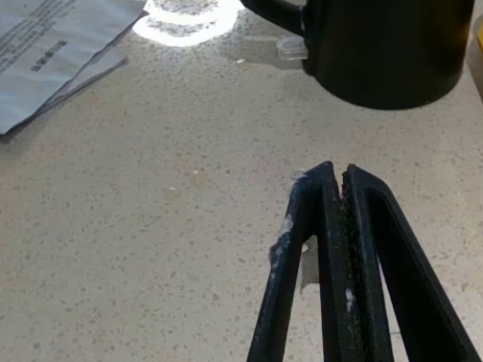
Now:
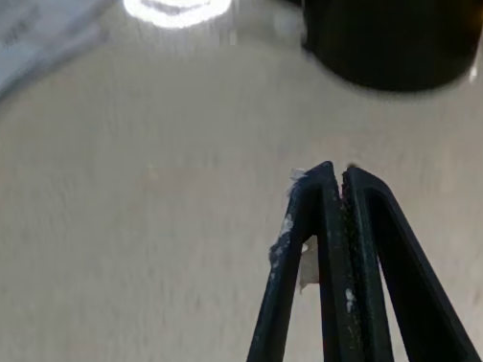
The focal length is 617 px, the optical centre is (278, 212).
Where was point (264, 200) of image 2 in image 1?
[272, 207]
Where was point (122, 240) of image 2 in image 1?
[146, 243]
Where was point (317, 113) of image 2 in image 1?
[318, 126]
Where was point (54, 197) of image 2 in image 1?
[85, 207]
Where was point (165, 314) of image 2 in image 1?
[187, 306]
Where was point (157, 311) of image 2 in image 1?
[180, 304]
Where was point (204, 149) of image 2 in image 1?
[217, 161]
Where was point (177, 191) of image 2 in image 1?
[194, 198]
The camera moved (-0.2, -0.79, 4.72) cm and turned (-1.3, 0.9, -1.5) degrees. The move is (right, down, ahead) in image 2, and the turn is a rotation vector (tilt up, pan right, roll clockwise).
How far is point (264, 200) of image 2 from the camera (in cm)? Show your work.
Same point in image 1: (272, 207)
Lens distortion: small
With the camera's turn undone = (272, 207) rotated by (1.3, -0.9, 1.5) degrees = (263, 193)
Parallax in y = 193 - 200 = -7 px, too small to triangulate
Depth ≈ 39.9 cm
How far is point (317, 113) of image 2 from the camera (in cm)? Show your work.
Same point in image 1: (318, 126)
Lens distortion: small
With the camera's turn undone = (318, 126) rotated by (1.3, -0.9, 1.5) degrees = (311, 113)
Parallax in x = 311 - 317 = -6 px, too small to triangulate
Depth ≈ 44.9 cm
